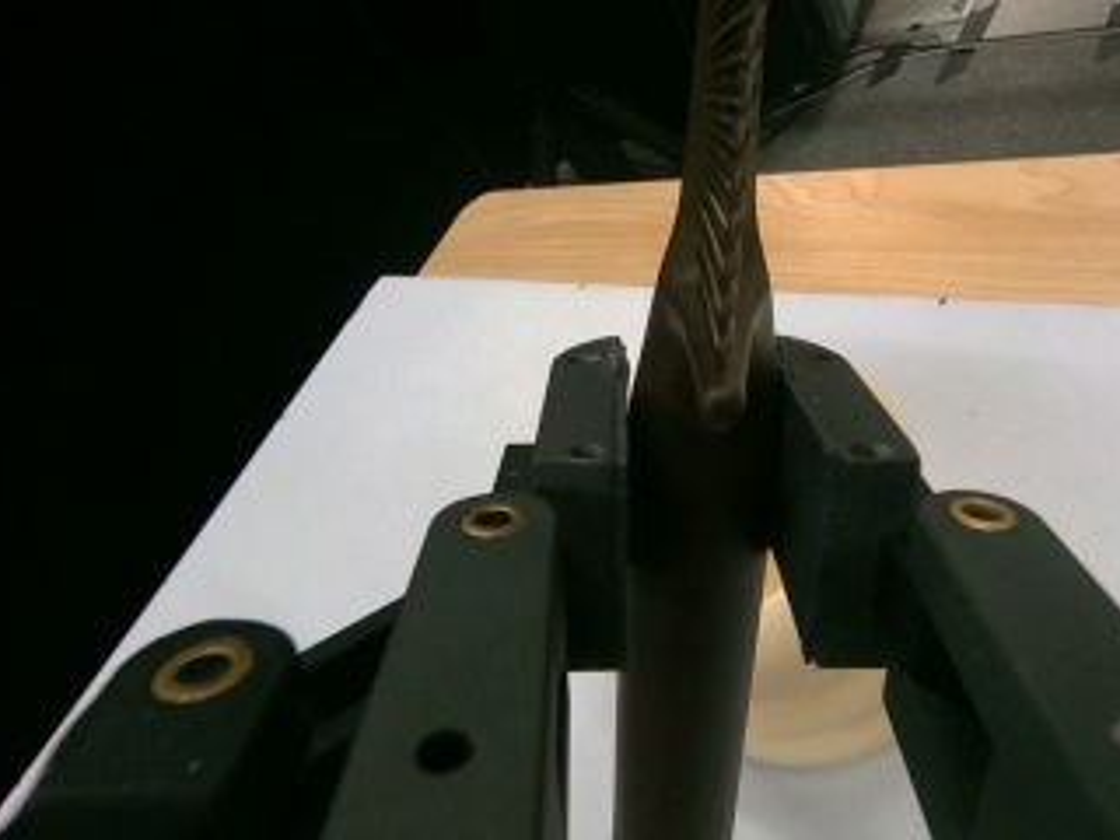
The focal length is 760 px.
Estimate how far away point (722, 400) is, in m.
0.086
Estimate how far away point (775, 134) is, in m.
1.583
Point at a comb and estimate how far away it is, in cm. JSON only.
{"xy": [694, 593], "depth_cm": 9.3}
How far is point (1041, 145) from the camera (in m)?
1.232
